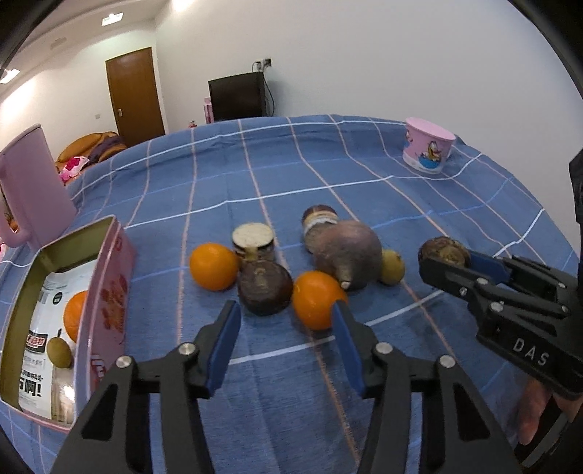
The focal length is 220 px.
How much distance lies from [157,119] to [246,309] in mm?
4527

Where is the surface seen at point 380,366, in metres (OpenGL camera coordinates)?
(0.035, -0.042, -0.068)

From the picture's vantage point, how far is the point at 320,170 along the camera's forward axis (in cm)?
31.5

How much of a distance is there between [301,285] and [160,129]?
14.972 ft

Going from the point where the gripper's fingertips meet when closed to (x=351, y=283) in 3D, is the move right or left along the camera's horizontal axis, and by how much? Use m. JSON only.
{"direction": "right", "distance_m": 0.042}

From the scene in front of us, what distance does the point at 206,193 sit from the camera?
10.91 inches

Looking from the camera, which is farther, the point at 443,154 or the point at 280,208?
the point at 443,154

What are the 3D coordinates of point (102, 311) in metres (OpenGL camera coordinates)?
(-0.129, -0.044, -0.114)

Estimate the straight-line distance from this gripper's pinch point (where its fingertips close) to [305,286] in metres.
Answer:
0.018

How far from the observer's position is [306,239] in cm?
18.2

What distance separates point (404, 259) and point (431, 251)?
54 millimetres

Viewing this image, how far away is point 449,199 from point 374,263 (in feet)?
0.795

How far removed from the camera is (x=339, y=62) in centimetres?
89.0

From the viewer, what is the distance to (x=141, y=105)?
108.19 inches

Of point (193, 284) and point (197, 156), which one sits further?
point (197, 156)

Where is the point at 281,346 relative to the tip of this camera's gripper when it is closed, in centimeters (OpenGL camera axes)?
(-0.2, -2.7, -0.2)

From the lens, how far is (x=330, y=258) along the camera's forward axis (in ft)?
0.468

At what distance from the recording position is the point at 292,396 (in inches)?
4.25

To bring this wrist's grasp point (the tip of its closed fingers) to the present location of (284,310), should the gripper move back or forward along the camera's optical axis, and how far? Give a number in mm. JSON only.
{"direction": "forward", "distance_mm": 22}

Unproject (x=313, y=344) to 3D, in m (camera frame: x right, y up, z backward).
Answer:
(0.018, -0.061, -0.133)

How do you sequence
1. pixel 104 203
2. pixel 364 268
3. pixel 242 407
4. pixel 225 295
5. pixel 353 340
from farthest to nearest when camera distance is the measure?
pixel 104 203 > pixel 225 295 > pixel 364 268 > pixel 242 407 > pixel 353 340

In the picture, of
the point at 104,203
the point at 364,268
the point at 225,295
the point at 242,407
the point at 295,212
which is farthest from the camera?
the point at 104,203

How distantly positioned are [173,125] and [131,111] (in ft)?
3.001

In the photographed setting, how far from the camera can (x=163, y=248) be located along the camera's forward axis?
0.202 meters

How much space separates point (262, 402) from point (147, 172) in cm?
38.5

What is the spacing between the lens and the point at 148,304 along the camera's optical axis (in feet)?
0.509

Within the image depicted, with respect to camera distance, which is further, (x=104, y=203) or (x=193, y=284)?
(x=104, y=203)
